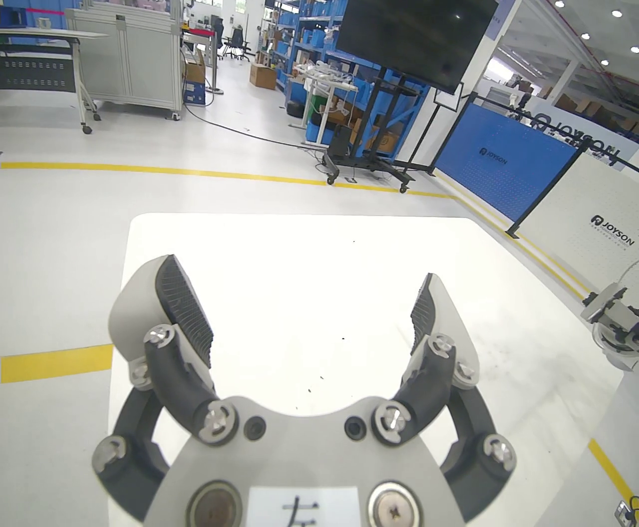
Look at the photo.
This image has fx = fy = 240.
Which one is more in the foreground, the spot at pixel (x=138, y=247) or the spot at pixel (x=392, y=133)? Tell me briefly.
Looks like the spot at pixel (x=138, y=247).
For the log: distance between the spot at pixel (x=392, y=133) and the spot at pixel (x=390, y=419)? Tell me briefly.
Best guess: 3.60 m.
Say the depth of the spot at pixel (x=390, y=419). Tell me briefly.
Looks like 0.06 m.
